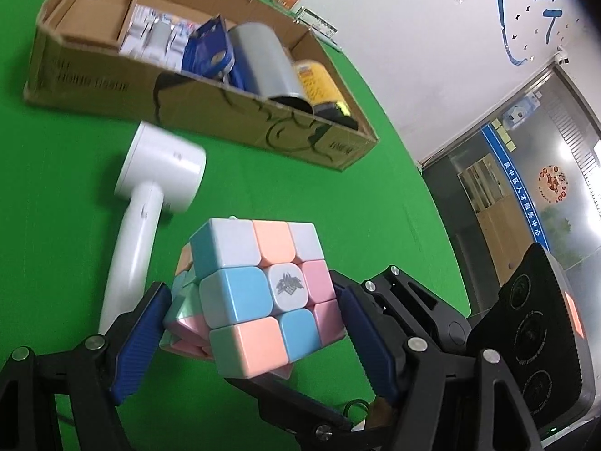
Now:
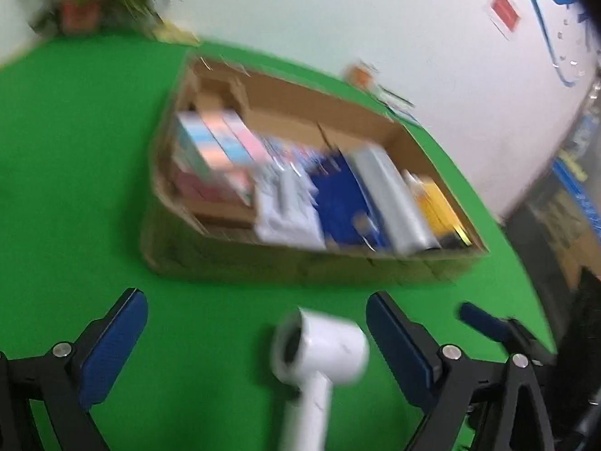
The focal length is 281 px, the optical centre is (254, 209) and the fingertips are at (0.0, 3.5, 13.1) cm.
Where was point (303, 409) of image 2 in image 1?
[127, 216]
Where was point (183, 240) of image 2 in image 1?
[48, 58]
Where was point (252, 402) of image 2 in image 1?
[86, 221]
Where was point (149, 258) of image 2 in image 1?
[25, 89]
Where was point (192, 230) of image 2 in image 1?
[54, 43]
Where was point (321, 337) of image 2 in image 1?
[154, 144]
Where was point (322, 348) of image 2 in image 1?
[152, 153]
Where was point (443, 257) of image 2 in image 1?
[315, 117]
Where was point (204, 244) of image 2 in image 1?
[61, 56]
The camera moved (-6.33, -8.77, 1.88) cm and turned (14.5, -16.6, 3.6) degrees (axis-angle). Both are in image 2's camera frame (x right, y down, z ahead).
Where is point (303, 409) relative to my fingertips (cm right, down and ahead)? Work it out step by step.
In image 1: (127, 216)
Lens distortion: too large to triangulate
Depth ≈ 16.2 cm
Right of the camera ≈ 3.5 cm
Down from the camera ≈ 14.3 cm
Offset = (right, down, depth) − fingertips = (3.5, 14.3, 16.2) − (0.0, 3.5, 13.1) = (3.5, 10.8, 3.1) cm
Between the fingers? no
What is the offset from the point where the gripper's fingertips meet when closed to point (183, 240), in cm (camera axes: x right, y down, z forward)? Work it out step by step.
In image 1: (48, 58)
Lens distortion: too large to triangulate
Depth ≈ 20.3 cm
Right of the camera ≈ -5.3 cm
Down from the camera ≈ 2.3 cm
Offset = (right, down, depth) − fingertips = (-5.3, 2.3, 20.3) − (0.0, 3.5, 13.1) = (-5.3, -1.2, 7.2) cm
Between the fingers? no
